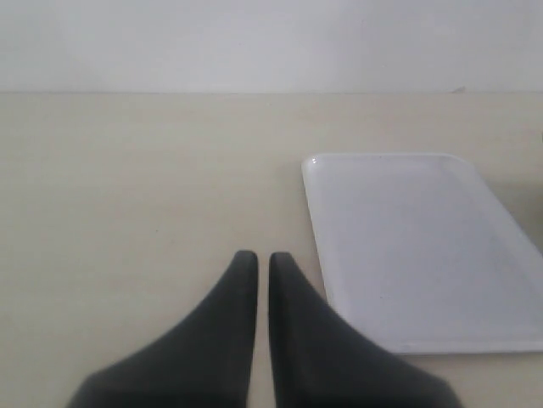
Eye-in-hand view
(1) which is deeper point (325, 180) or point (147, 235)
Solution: point (325, 180)
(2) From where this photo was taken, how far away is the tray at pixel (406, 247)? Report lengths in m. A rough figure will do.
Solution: 0.38 m
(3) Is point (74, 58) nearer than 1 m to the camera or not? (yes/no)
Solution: yes
